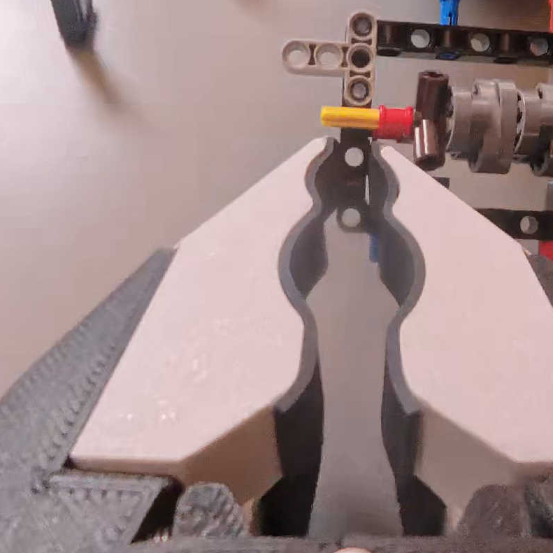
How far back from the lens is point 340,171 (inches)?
5.2 inches.

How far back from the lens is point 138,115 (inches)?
8.1 inches.

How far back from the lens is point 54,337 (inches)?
6.9 inches.

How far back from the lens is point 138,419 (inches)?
2.9 inches.

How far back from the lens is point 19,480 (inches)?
2.8 inches.

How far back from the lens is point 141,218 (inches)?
7.5 inches.

